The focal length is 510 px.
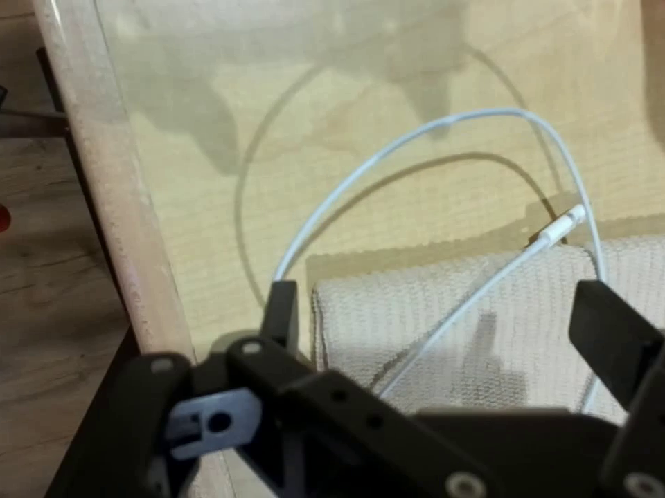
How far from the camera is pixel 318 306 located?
224mm

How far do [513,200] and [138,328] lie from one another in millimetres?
180

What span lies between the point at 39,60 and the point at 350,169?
91.1 centimetres

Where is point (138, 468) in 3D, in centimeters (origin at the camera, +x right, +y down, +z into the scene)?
(-3.1, 3.5, 8.1)

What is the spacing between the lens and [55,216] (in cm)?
100.1

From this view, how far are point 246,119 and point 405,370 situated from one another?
0.132m

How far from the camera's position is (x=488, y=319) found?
0.236m

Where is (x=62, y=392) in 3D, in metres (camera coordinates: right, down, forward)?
(-0.563, 0.301, 1.075)

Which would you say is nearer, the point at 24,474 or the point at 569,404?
the point at 569,404

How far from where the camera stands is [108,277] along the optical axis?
1.048m

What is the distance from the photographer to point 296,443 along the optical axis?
0.311 ft

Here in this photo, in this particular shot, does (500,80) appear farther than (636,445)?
Yes

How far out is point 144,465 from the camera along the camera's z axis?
0.082 meters

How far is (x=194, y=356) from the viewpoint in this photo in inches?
8.92

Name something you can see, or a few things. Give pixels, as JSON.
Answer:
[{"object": "cable", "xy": [506, 112]}]

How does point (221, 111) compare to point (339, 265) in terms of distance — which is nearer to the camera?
point (221, 111)

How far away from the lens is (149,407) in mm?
95

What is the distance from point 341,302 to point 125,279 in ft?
0.299
